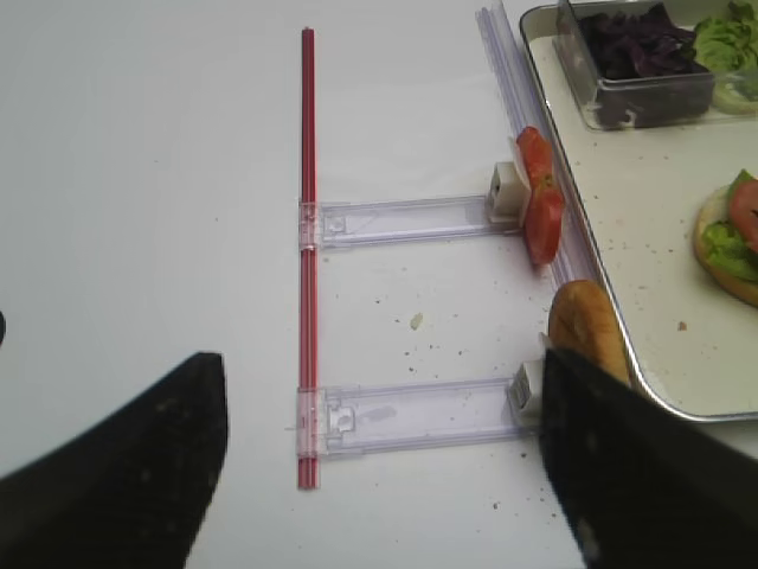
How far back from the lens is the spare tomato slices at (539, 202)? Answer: Depth: 357 millimeters.
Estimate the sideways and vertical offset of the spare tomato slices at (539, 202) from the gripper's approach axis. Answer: Go 99 millimeters to the right and 29 millimeters down.
